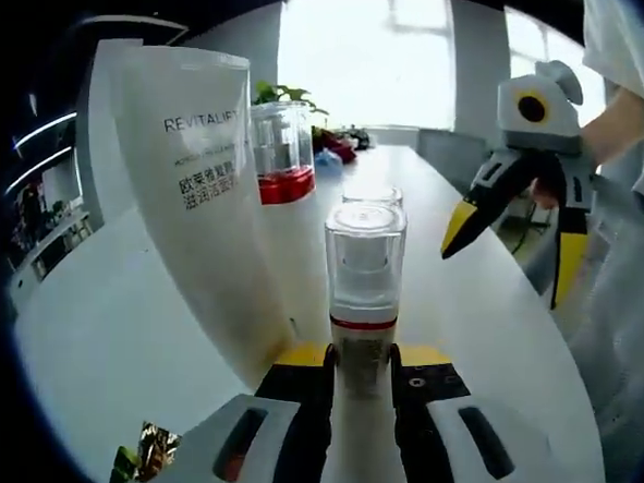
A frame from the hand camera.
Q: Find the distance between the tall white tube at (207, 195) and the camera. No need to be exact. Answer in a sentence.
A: The tall white tube at (207, 195) has a depth from the camera of 60 mm.
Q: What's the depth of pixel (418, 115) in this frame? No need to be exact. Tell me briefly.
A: The distance from the camera to pixel (418, 115) is 1796 mm.
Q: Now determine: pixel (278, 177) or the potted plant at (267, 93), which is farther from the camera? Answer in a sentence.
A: Of pixel (278, 177) and the potted plant at (267, 93), the one with the larger depth is the potted plant at (267, 93).
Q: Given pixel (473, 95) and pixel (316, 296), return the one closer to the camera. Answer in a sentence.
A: Of pixel (316, 296) and pixel (473, 95), the one nearer the lens is pixel (316, 296).
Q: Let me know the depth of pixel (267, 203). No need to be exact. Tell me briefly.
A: Pixel (267, 203) lies at roughly 106 mm from the camera.
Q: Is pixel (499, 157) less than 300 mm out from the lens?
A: yes
